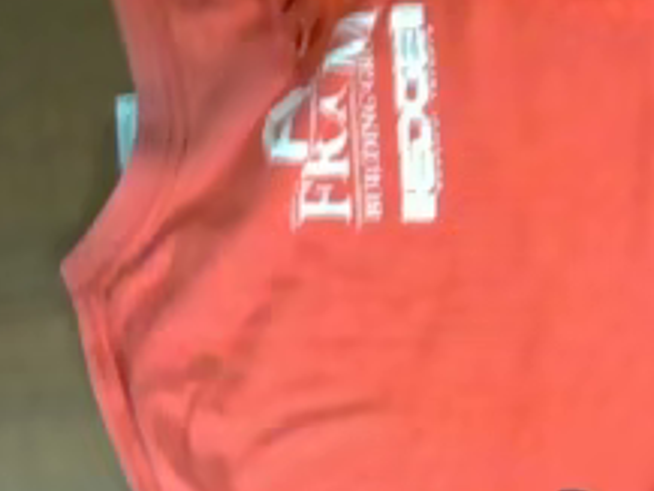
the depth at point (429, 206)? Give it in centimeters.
44.6 centimeters

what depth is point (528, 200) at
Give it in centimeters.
44.4 centimeters

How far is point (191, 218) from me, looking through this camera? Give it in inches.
17.7 inches

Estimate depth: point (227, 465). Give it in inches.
17.7 inches

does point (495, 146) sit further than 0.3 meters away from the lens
yes

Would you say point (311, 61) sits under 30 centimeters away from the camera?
no

